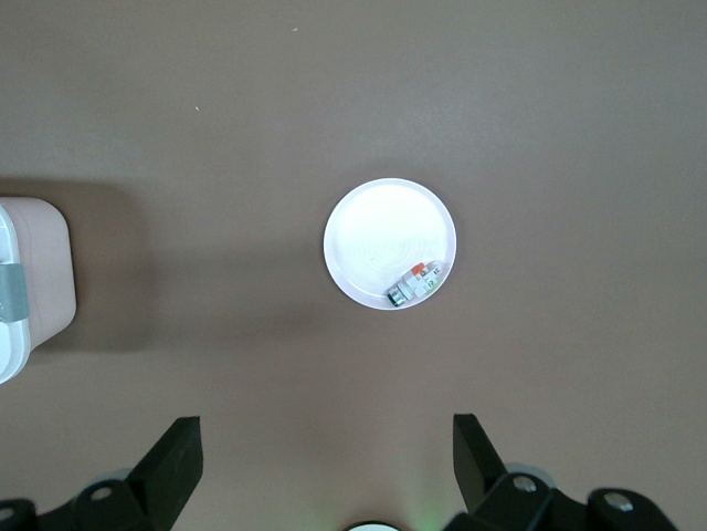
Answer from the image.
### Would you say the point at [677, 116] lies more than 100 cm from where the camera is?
No

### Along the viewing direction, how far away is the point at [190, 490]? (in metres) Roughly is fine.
0.14 m or so.

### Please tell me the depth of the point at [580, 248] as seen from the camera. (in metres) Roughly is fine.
0.61 m or so.

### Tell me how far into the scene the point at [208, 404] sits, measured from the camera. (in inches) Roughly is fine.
Somewhere near 26 in.

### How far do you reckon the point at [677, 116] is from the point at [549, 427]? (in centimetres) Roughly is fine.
Looks like 48 cm.

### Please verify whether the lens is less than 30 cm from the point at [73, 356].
No

